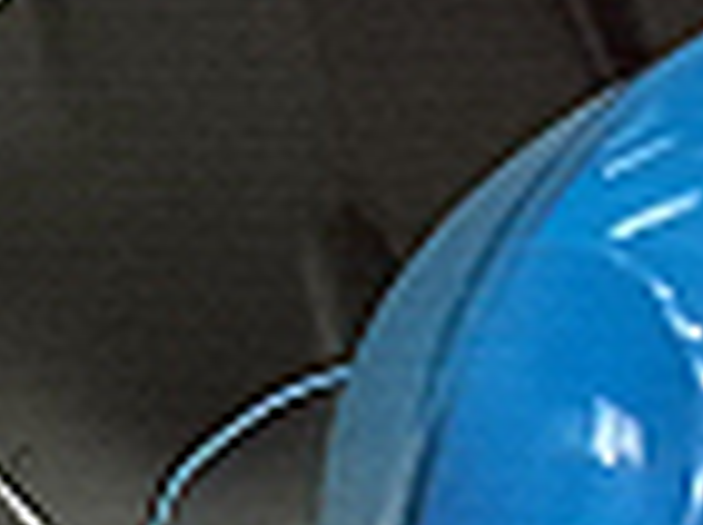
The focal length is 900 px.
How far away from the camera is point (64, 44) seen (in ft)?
1.342

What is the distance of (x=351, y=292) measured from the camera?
430 mm

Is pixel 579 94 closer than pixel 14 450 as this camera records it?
No

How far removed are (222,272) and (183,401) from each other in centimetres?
6.1

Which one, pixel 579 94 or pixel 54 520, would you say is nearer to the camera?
pixel 54 520

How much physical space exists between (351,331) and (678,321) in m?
0.230

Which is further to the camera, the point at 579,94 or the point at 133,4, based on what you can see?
the point at 579,94

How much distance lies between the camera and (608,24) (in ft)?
1.834

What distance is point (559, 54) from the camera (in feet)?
1.819

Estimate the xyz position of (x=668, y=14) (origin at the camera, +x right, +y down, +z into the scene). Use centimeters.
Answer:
(18.0, -14.6, 56.0)

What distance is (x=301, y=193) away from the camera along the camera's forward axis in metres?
0.433

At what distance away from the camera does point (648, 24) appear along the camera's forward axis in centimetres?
55.5

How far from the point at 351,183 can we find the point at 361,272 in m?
0.045

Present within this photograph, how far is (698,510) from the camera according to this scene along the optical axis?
20.7 centimetres

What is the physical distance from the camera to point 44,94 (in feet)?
1.324

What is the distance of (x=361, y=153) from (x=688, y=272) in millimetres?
300

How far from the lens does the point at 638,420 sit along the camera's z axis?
20.5 centimetres

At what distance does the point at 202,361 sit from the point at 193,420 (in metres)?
0.026

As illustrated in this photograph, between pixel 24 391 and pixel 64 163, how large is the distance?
0.106 meters

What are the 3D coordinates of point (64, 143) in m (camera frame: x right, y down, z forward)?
(-0.134, -0.055, 0.403)

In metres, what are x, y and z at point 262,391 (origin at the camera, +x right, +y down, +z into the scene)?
(-0.041, 0.058, 0.410)
